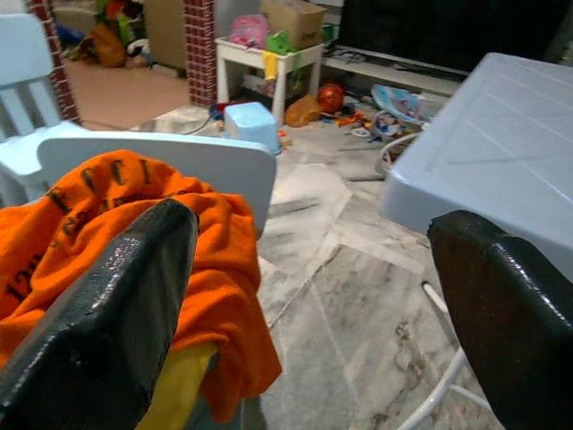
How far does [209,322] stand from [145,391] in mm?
262

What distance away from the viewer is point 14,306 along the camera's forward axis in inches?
11.55

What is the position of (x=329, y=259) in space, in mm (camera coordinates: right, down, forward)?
(155, 172, 1311)

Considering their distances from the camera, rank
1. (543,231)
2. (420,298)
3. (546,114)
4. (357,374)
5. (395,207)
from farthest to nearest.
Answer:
(420,298) → (357,374) → (546,114) → (395,207) → (543,231)

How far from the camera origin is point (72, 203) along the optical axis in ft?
1.062

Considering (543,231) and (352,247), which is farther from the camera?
(352,247)

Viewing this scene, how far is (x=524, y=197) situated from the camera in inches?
12.48

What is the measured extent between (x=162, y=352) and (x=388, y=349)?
108.0cm

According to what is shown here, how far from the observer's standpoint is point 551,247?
0.921ft

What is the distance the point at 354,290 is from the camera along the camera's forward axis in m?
1.207

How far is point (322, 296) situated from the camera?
117.4cm

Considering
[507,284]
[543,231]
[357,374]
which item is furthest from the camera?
[357,374]

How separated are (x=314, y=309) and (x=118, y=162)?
35.01 inches

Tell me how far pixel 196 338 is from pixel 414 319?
0.985 meters

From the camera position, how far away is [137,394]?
67 millimetres

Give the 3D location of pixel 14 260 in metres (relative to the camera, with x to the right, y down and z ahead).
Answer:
(-0.220, 0.040, 0.299)

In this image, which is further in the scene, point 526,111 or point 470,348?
point 526,111

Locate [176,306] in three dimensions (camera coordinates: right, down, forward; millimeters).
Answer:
(-26, 23, 88)

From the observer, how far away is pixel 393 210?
0.336 metres

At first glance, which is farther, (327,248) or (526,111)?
(327,248)

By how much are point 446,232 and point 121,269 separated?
2.99 inches

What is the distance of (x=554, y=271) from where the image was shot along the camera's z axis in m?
0.067
